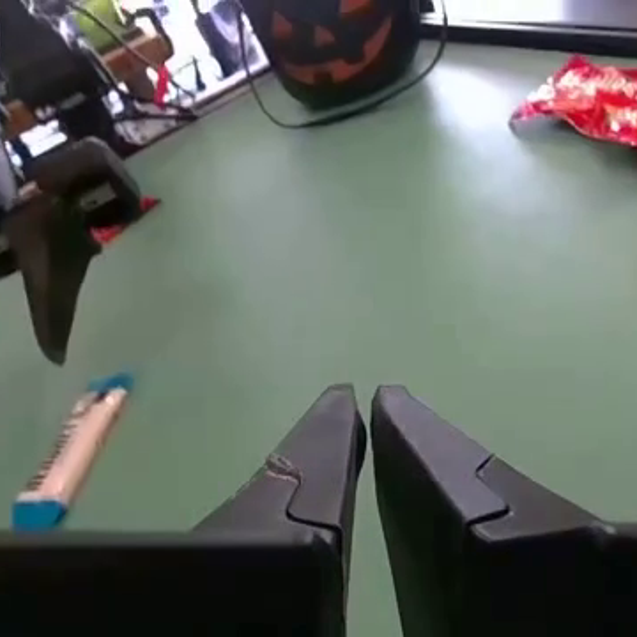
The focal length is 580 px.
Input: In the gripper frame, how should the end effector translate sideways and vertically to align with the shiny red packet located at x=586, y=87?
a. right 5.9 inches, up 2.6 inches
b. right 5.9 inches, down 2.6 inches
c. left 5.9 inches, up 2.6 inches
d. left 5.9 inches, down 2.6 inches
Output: a
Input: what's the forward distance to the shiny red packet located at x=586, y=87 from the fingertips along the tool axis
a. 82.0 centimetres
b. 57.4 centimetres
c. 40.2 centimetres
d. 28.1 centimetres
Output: d
